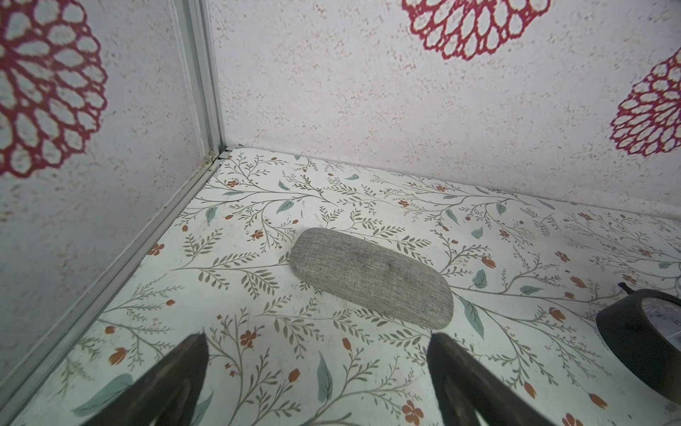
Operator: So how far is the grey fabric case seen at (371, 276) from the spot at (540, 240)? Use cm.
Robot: About 28.1 cm.
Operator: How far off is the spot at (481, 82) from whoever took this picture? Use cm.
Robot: About 36.9 cm.
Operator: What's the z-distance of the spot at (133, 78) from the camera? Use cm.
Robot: About 27.8 cm.
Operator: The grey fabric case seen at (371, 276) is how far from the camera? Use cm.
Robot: About 21.6 cm.
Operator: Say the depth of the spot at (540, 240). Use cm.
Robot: About 32.9 cm.
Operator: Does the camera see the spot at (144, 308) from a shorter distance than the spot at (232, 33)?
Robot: Yes.
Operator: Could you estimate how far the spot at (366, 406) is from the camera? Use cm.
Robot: About 17.5 cm.
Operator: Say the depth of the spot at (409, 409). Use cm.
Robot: About 17.6 cm.
